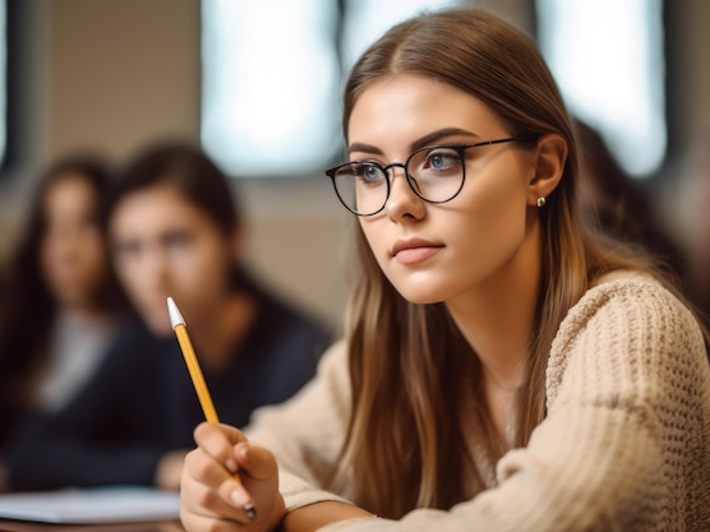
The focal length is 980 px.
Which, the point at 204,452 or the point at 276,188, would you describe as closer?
the point at 204,452

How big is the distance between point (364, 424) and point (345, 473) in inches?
3.6

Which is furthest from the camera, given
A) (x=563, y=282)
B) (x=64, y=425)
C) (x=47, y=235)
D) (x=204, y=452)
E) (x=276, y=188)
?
(x=276, y=188)

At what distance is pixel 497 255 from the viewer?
1120 mm

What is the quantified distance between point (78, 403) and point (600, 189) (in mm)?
1270

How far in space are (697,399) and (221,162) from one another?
3.28 m

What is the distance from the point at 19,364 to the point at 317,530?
220 cm

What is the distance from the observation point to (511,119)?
1.14 metres

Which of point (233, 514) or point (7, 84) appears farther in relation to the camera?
point (7, 84)

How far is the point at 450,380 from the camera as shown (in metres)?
1.36

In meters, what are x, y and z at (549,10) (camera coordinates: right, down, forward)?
(0.82, -1.07, 4.10)

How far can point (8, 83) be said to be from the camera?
428 centimetres

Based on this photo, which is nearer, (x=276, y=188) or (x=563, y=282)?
(x=563, y=282)

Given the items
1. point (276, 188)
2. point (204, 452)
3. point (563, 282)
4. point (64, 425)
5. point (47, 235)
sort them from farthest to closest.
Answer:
point (276, 188) → point (47, 235) → point (64, 425) → point (563, 282) → point (204, 452)

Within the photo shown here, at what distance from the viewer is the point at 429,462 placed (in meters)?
1.30

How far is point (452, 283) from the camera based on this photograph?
3.59ft

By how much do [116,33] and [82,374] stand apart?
194 cm

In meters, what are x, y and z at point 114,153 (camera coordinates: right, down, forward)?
(-1.03, -0.48, 4.21)

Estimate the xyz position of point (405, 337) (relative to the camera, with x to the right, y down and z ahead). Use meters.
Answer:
(0.07, 0.10, 1.38)

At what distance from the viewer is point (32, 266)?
315cm

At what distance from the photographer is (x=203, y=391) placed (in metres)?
1.00

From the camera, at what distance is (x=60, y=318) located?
3097 millimetres

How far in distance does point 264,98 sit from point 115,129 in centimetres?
66
